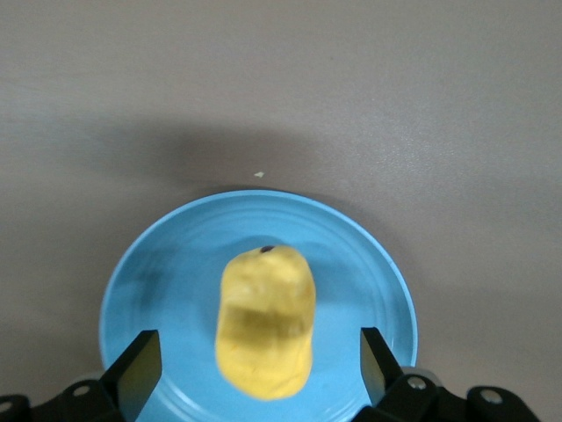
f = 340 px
foreground pick, the spot at pixel (8, 210) vs the potato at (266, 321):
the potato at (266, 321)
the spot at pixel (389, 147) distance from viewpoint:
8.3 in
the spot at pixel (341, 207) z distance from camera:
8.6 in
